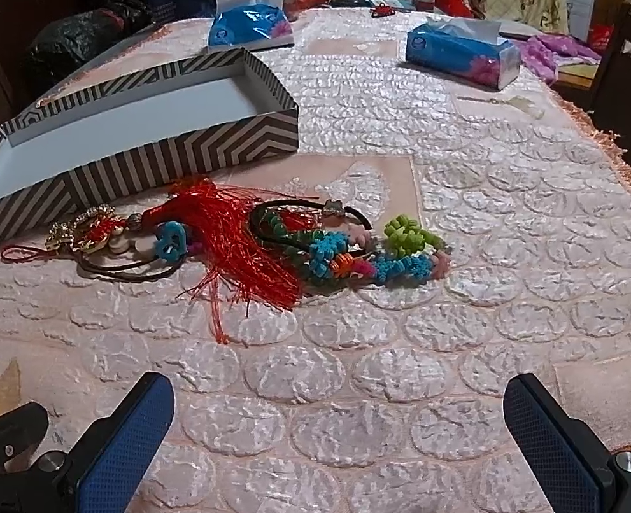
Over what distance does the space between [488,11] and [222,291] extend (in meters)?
2.979

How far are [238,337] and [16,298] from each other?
16.4 centimetres

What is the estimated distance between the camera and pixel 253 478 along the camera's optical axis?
133 millimetres

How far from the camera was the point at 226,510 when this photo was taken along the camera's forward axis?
0.122m

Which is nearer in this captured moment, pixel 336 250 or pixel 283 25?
pixel 336 250

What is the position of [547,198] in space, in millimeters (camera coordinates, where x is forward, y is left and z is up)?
(250, -169, 43)

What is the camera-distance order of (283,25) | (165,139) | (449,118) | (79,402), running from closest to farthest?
(79,402)
(165,139)
(449,118)
(283,25)

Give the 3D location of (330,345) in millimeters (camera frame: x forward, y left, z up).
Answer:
(176, -7, -41)

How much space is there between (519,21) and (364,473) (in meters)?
3.158

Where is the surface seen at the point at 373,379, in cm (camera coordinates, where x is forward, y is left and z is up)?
(16.2, -2.5, -5.3)

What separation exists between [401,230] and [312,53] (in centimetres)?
40.9

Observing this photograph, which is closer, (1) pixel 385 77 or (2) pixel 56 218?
(2) pixel 56 218

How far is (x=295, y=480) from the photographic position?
133 mm

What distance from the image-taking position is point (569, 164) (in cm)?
28.5

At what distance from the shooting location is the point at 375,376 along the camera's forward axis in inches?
6.42

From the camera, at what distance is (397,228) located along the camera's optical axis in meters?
0.212

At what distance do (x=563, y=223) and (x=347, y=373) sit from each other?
0.187 metres

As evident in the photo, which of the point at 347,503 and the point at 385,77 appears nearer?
the point at 347,503

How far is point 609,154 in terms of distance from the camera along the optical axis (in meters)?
0.298

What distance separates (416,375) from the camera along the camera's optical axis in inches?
6.39

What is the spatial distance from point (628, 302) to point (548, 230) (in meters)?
0.072

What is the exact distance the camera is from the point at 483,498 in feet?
0.393

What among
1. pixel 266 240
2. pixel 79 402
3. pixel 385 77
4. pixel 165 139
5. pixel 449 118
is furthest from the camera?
pixel 385 77
